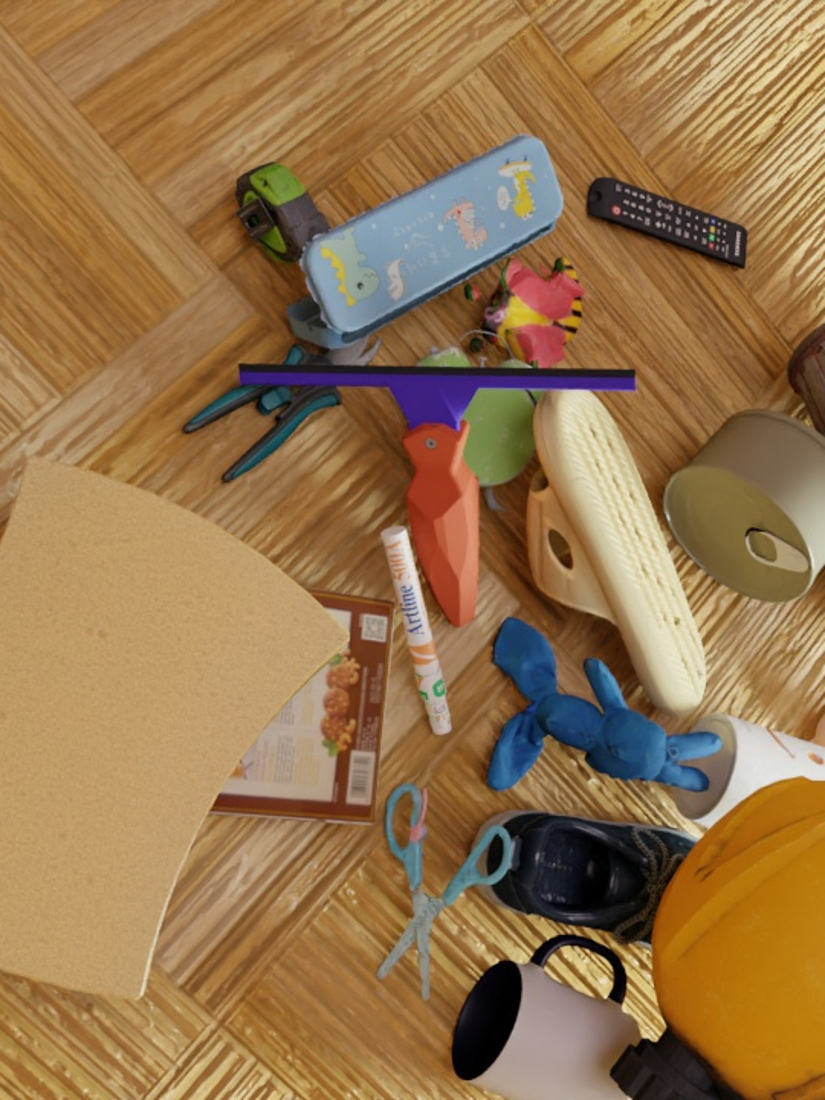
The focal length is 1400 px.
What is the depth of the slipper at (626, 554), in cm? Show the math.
Opposite edges: (558, 391), (670, 715)
Real size across the view ≈ 24.0 cm
Size in the image = √((670 − 558)² + (715 − 391)²) = 343 px
Depth = focal length × real size ÷ size in the image = 1400 × 24.0 ÷ 343 = 98.0 cm
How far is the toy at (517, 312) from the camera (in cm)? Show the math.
Opposite edges: (467, 349), (572, 265)
Real size across the view ≈ 9.5 cm
Size in the image = √((572 − 467)² + (349 − 265)²) = 134 px
Depth = focal length × real size ÷ size in the image = 1400 × 9.5 ÷ 134 = 99.3 cm
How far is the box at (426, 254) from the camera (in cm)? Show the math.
Opposite edges: (288, 317), (558, 184)
Real size across the view ≈ 20.0 cm
Size in the image = √((558 − 288)² + (317 − 184)²) = 301 px
Depth = focal length × real size ÷ size in the image = 1400 × 20.0 ÷ 301 = 93.0 cm
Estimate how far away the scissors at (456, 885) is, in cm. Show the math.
Opposite edges: (425, 791), (425, 1000)
Real size across the view ≈ 13.2 cm
Size in the image = 1000 − 791 = 209 px
Depth = focal length × real size ÷ size in the image = 1400 × 13.2 ÷ 209 = 88.4 cm
